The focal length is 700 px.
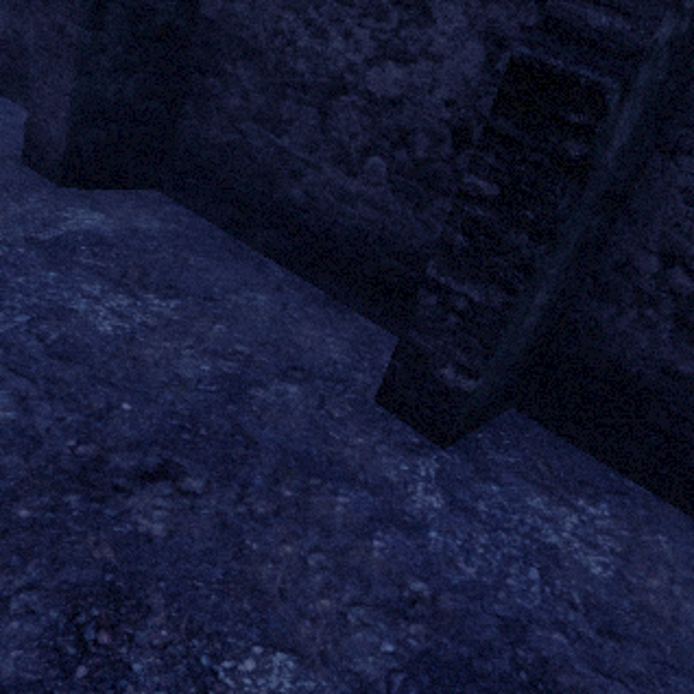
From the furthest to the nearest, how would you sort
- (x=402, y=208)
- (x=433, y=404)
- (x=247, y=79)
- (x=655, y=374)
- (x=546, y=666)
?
1. (x=247, y=79)
2. (x=402, y=208)
3. (x=655, y=374)
4. (x=433, y=404)
5. (x=546, y=666)

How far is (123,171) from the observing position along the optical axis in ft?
22.8

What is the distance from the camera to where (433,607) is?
3.17m

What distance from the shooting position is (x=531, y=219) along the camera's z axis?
396cm

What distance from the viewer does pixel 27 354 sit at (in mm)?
3934

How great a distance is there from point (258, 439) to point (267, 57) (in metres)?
3.86

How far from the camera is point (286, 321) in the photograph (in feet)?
18.1

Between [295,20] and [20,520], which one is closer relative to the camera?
[20,520]

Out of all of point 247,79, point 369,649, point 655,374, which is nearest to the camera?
point 369,649

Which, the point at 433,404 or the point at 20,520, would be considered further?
the point at 433,404

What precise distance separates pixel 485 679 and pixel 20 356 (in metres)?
2.95

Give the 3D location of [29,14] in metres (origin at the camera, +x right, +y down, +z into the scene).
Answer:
(-3.51, -3.61, 8.08)

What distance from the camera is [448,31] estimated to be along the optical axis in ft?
17.6

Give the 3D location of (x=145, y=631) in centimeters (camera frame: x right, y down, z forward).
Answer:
(-76, 108, 254)

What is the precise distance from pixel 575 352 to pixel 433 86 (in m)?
2.28

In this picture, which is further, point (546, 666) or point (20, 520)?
point (546, 666)

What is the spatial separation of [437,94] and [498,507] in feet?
10.4

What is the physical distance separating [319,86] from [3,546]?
182 inches

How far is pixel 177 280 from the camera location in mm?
5537

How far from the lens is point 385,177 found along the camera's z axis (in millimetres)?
5849

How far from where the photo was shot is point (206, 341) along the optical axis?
4.79 meters

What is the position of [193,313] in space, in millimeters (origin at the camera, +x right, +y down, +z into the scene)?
(-1118, -216, 5108)

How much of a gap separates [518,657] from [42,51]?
6.09 metres
